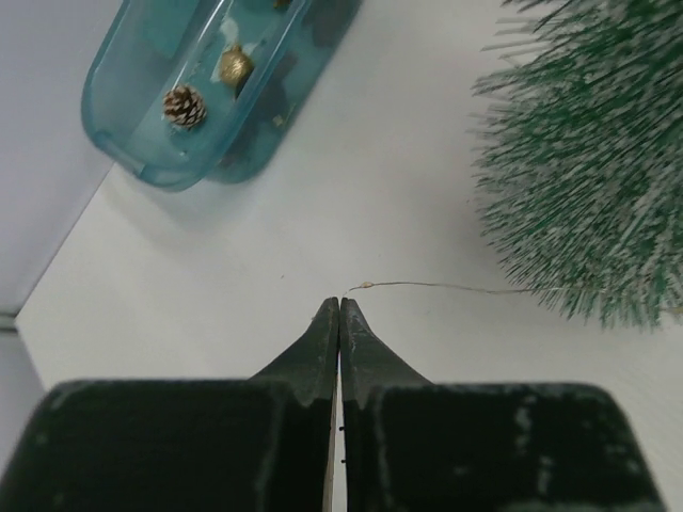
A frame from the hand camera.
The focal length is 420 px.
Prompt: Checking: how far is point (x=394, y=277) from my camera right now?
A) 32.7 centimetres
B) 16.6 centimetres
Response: A

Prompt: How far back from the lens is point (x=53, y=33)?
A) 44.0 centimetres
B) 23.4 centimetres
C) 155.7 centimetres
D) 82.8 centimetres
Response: A

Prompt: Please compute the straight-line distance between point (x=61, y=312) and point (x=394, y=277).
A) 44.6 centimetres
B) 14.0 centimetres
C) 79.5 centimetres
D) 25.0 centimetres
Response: A

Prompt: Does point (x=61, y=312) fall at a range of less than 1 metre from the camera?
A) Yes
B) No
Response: A

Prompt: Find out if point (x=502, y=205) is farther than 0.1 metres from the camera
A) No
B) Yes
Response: B

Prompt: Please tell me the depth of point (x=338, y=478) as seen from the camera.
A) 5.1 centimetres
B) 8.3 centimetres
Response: B

